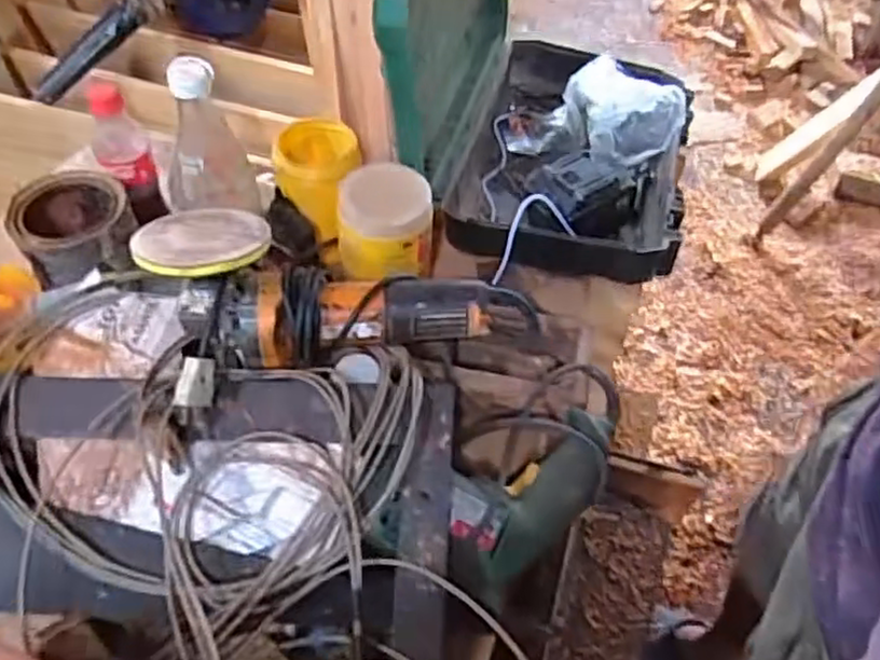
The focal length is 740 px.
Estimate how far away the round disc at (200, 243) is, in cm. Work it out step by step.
Edges: (129, 243), (271, 243)
Physical size: about 11.6 cm
Size in the image = 271 - 129 = 142 px
Distance = focal length * physical size / size in the image = 740 * 11.6 / 142 = 60.5 cm
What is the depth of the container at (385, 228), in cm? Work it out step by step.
Edges: (381, 162), (381, 279)
Physical size: about 11.7 cm
Size in the image = 279 - 162 = 117 px
Distance = focal length * physical size / size in the image = 740 * 11.7 / 117 = 74.0 cm
